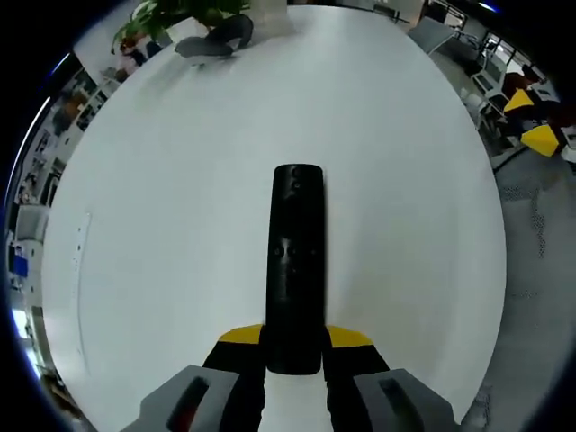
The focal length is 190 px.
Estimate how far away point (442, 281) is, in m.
0.132
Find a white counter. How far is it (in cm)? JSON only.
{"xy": [180, 225], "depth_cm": 15.4}
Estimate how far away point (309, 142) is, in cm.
16.9
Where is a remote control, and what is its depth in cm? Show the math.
Location: (296, 261)
Edges: (268, 267), (325, 271)
Apparent size = √((325 - 268)² + (271 - 267)²) = 57 px
True size ≈ 3.6 cm
Distance from the camera = focal length · true size / apparent size = 190 · 3.6 / 57 = 12.0 cm
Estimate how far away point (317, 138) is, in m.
0.171
